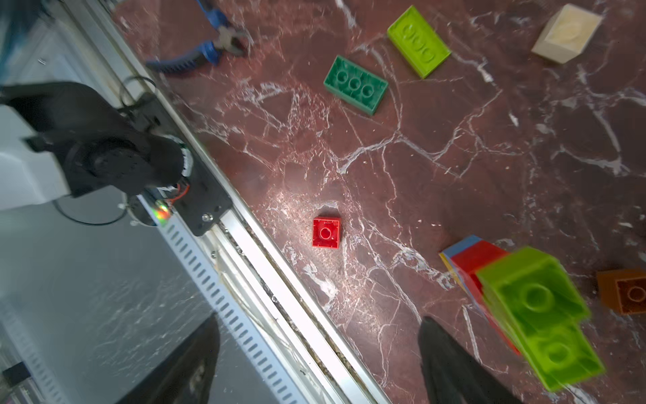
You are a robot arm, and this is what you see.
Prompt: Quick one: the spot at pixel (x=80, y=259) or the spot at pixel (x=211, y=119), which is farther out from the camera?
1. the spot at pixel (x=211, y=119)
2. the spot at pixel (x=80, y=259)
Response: 2. the spot at pixel (x=80, y=259)

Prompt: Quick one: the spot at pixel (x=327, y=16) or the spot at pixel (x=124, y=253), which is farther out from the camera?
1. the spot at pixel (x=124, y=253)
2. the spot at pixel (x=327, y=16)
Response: 1. the spot at pixel (x=124, y=253)

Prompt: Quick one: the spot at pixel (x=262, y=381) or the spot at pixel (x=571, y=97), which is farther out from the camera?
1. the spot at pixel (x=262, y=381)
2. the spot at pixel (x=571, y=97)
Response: 1. the spot at pixel (x=262, y=381)

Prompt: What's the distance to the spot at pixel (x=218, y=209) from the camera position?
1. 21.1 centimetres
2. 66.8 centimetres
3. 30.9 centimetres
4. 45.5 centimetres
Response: 3. 30.9 centimetres

